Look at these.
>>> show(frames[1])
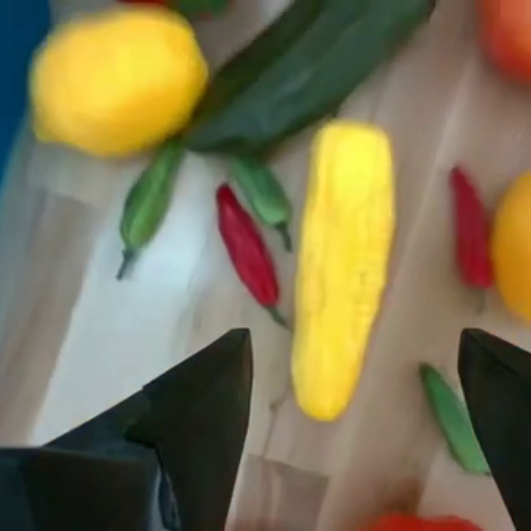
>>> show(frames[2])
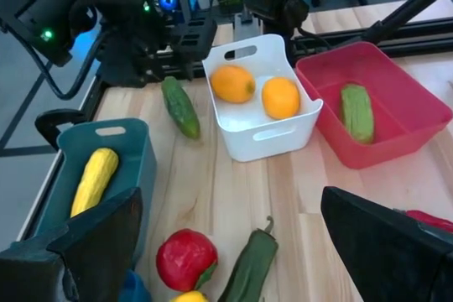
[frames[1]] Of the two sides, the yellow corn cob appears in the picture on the right.
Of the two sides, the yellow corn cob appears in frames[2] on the left.
